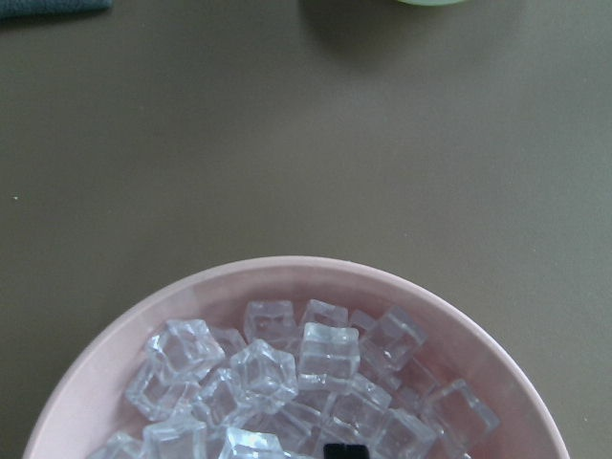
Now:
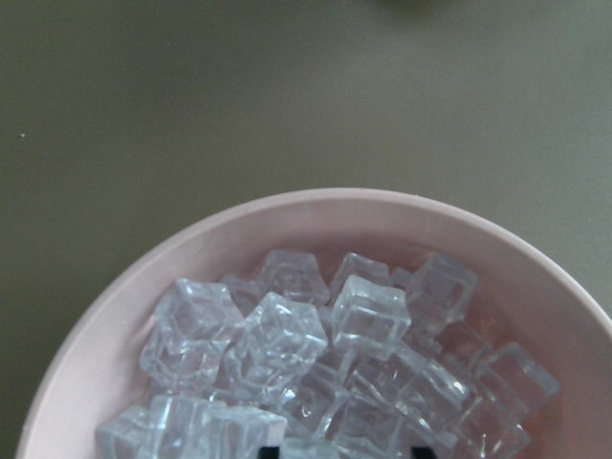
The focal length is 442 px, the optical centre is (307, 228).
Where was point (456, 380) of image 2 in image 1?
[408, 413]
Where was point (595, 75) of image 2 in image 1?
[541, 119]
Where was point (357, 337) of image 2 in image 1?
[314, 376]
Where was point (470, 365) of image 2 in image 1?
[424, 398]
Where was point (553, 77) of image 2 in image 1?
[502, 124]
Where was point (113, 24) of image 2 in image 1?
[99, 91]
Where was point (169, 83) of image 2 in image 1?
[150, 143]
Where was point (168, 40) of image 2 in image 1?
[149, 104]
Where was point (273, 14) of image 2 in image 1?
[243, 77]
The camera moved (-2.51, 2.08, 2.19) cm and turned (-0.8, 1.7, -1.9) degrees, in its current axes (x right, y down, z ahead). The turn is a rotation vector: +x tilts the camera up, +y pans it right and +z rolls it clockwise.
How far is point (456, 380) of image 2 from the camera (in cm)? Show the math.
In image 1: (408, 413)
Lens distortion: small
With the camera's turn undone = (408, 413) rotated by (0.8, -1.7, 1.9) degrees = (388, 408)
Parallax in x = 388 − 456 = -68 px
Pixels from centre = 388 − 307 = 81 px
Depth = (focal length × move right − pixels from centre × move ahead) / parallax = (442 × (-2.51) − 81 × 2.19) / (-68) = (-1109.42 − 177.39) / (-68) = -1286.81 / (-68) = 18.9 cm
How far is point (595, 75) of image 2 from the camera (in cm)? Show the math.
In image 1: (541, 119)
Lens distortion: small
With the camera's turn undone = (541, 119) rotated by (0.8, -1.7, 1.9) degrees = (529, 122)
Parallax in x = 529 − 595 = -66 px
Pixels from centre = 529 − 307 = 222 px
Depth = (focal length × move right − pixels from centre × move ahead) / parallax = (442 × (-2.51) − 222 × 2.19) / (-66) = (-1109.42 − 486.18) / (-66) = -1595.6 / (-66) = 24.2 cm
